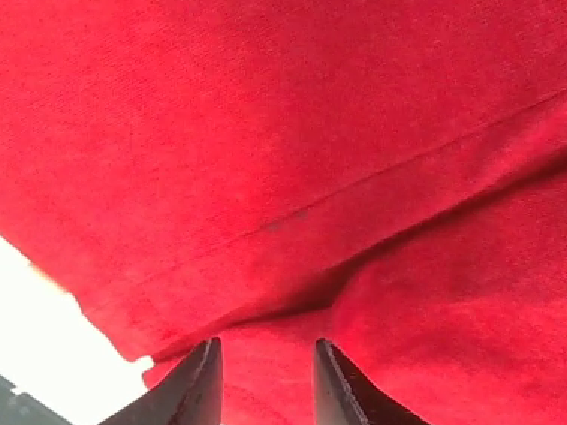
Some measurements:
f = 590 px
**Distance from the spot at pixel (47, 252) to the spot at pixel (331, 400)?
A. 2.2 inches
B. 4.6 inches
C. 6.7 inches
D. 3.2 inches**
B

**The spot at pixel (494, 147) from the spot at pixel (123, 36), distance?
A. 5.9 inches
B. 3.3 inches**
B

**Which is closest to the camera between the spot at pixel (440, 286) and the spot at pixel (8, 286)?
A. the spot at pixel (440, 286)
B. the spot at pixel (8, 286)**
A

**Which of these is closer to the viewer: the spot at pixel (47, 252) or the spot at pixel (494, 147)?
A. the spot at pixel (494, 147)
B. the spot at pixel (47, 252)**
A

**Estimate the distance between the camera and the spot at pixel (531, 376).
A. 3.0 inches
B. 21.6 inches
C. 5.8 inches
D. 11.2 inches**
C

